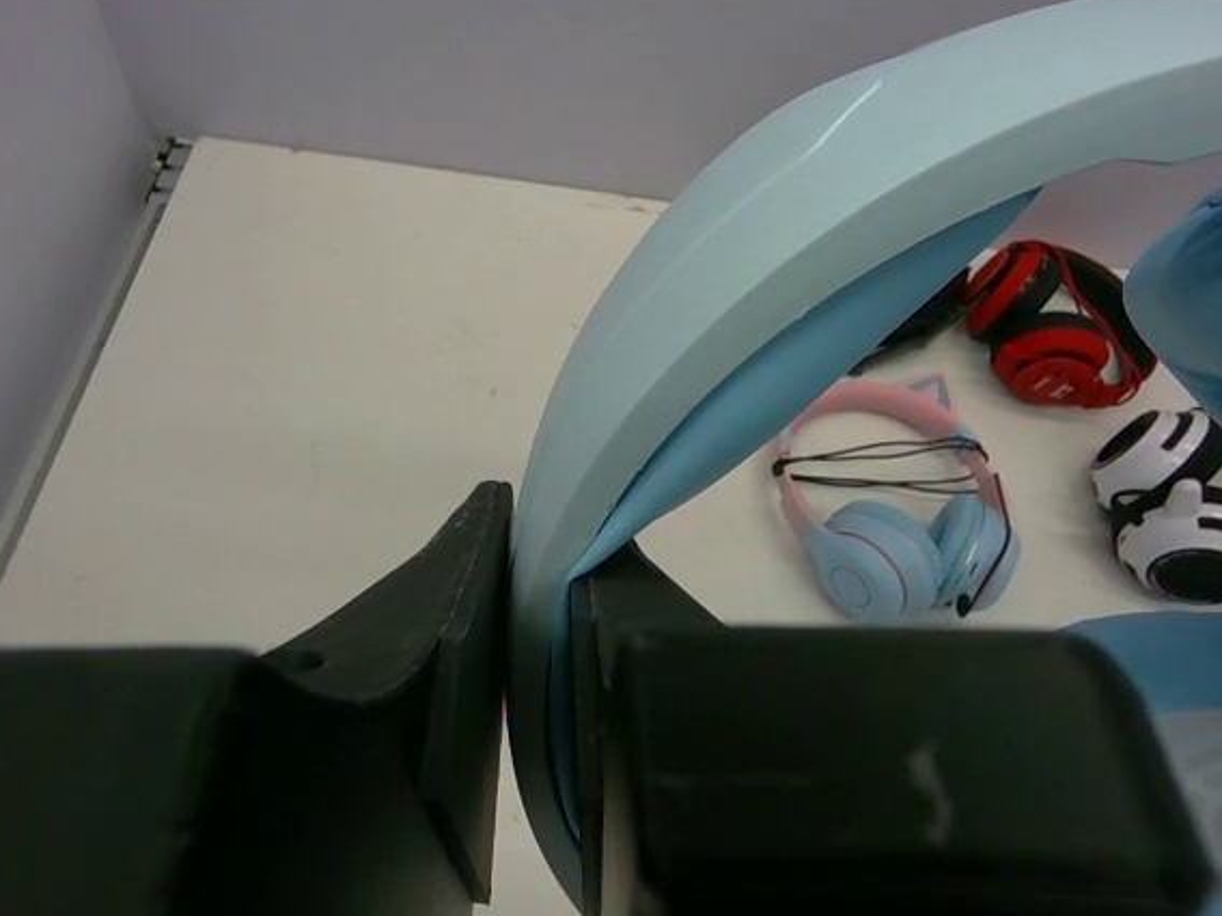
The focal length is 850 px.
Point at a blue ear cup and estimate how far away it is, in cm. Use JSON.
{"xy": [878, 559], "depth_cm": 56.0}
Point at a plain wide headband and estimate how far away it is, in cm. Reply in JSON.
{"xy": [850, 203], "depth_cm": 8.4}
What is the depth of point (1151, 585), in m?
0.626
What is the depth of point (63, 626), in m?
0.540
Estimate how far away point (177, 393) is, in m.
0.637
